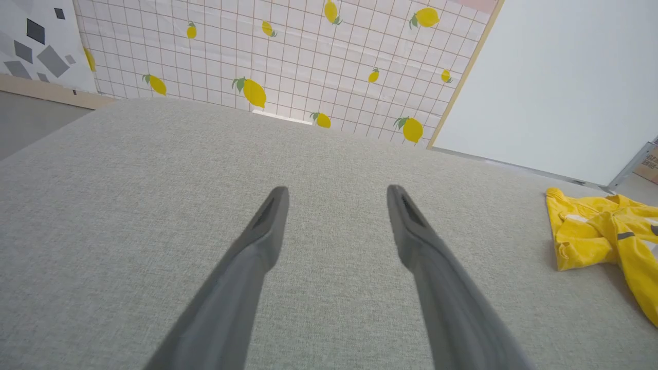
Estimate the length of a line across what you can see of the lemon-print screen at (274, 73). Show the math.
True size ≈ 125.5 cm
Opposite edges: (95, 73), (463, 73)
Apparent size = 463 − 95 = 368 px
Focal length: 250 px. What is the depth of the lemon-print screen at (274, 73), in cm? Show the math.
Depth = focal length × true size ÷ apparent size = 250 × 125.5 ÷ 368 = 85.3 cm
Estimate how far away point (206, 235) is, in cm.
19.8
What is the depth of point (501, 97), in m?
1.028
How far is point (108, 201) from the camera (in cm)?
20.5
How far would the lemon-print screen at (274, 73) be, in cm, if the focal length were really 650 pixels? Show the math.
Depth = focal length × true size ÷ apparent size = 650 × 125.5 ÷ 368 = 221.7 cm
